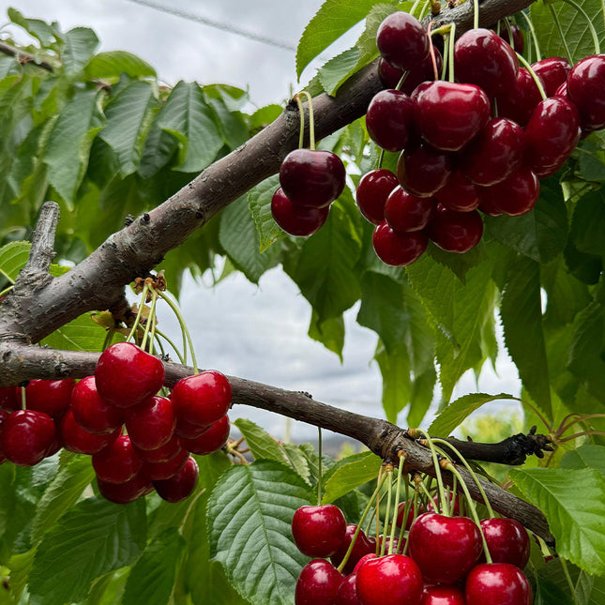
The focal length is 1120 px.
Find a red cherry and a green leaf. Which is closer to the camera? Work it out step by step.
Red cherry: at (445, 546), depth ≈ 39.6 cm
Green leaf: at (258, 532), depth ≈ 51.0 cm
Compare the depths: 39.6 < 51.0
Answer: red cherry
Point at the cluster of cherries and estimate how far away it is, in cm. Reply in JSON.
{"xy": [105, 423], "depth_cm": 43.8}
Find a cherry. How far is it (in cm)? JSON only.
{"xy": [450, 113], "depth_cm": 37.2}
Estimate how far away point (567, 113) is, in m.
0.391
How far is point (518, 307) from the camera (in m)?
0.581
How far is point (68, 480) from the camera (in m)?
0.566
